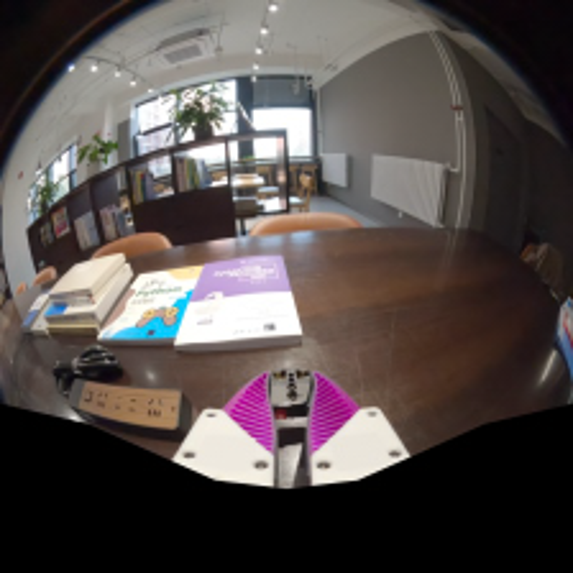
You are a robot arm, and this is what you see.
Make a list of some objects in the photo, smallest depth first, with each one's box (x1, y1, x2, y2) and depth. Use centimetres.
- colorful Python book: [97, 266, 202, 345]; 36.6 cm
- purple and white book: [174, 256, 302, 350]; 38.1 cm
- orange chair: [92, 233, 171, 258]; 71.3 cm
- orange chair: [251, 212, 363, 235]; 76.9 cm
- white radiator: [371, 156, 448, 228]; 211.5 cm
- white radiator: [320, 153, 348, 187]; 434.8 cm

